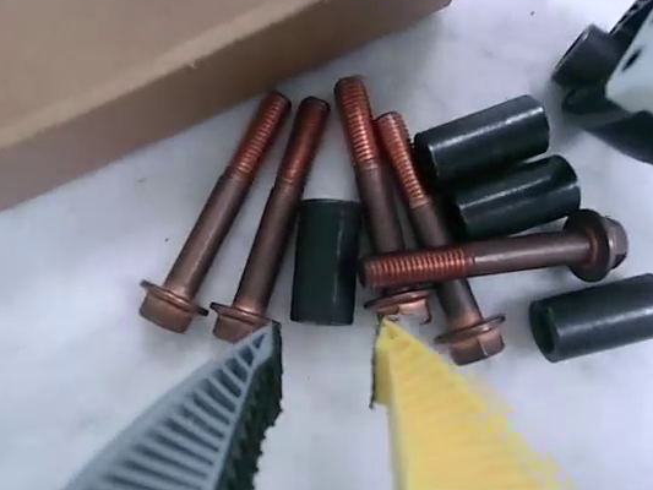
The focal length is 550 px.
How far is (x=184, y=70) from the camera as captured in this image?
127mm

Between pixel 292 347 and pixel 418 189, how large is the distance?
6.0 cm

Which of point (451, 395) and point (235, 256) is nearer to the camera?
point (451, 395)

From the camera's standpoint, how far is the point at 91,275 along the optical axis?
0.539 feet

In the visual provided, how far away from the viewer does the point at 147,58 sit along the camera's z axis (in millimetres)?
166

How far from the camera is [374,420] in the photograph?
163mm

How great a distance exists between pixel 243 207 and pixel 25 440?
9.2 centimetres

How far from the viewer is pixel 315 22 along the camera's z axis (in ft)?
0.454

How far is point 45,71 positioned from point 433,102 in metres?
0.118

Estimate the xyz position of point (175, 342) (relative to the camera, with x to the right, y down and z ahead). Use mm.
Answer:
(-45, 29, 163)

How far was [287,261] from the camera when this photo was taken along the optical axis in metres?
0.166

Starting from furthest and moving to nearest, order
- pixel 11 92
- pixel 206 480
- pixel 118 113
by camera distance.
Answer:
pixel 11 92, pixel 118 113, pixel 206 480

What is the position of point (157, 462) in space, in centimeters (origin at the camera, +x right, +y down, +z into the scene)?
(-2.6, 3.4, 8.6)

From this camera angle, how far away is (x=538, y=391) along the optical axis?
6.57 inches

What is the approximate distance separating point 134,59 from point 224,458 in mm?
127

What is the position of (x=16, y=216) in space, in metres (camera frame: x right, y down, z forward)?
(-0.093, -0.009, 0.165)

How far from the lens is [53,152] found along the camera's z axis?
0.136 m

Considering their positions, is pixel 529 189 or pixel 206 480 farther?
pixel 529 189

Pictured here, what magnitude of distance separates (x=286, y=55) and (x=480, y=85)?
6.5cm

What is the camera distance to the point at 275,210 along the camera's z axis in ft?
0.521

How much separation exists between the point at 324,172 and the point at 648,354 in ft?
0.368

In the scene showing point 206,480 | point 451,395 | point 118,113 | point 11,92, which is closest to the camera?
point 206,480

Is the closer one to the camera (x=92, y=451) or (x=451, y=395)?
(x=451, y=395)
